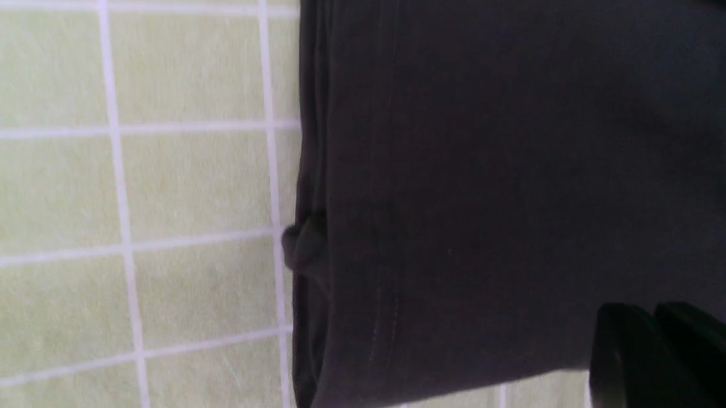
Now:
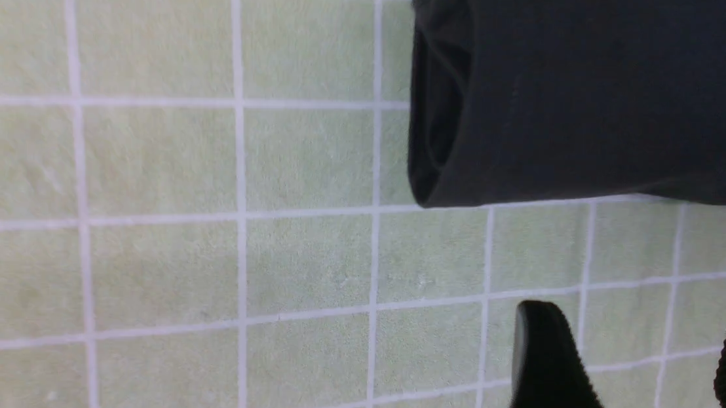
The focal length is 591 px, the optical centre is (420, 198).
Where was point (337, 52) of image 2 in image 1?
[237, 289]
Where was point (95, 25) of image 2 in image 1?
out of view
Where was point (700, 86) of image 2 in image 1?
[589, 274]
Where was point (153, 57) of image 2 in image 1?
[50, 329]
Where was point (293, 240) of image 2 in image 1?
out of view
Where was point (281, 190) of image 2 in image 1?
out of view
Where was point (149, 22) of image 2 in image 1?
[44, 298]
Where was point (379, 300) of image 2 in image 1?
out of view
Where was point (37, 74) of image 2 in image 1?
out of view
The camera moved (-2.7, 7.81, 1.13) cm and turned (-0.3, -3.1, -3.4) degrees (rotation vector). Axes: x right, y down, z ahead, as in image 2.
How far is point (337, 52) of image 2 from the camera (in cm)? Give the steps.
Match in image 1: (237, 289)
Lens distortion: small
Without the rotation = (237, 289) rotated by (0.3, 3.1, 3.4) degrees = (267, 275)
Parallax in y = 275 - 52 = 223 px
Pixels from centre = 275 - 198 = 77 px
Depth = (focal length * move down - pixels from centre * move ahead) / parallax = (591 * 7.81 - 77 * 1.13) / 223 = (4615.71 - 87.01) / 223 = 4528.7 / 223 = 20.3 cm
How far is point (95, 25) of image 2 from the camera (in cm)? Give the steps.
Match in image 1: out of view, so can't triangulate
Estimated depth ≈ 17.9 cm
